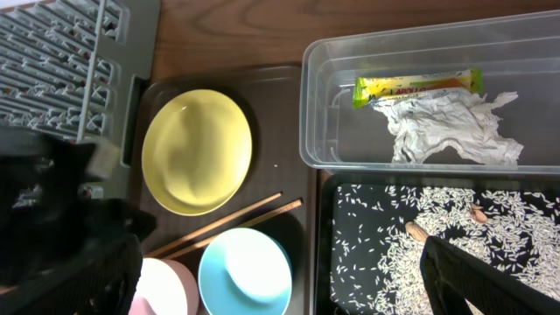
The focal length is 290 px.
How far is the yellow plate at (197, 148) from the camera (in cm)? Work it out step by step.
Real span ≈ 18.4 cm
Edges: (196, 90), (196, 214)
Apparent span = 214 - 90 = 124 px
Distance from the camera = focal length × real span / apparent span = 290 × 18.4 / 124 = 43.0 cm
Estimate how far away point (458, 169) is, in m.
0.275
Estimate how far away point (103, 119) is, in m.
0.415
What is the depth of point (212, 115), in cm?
42.9
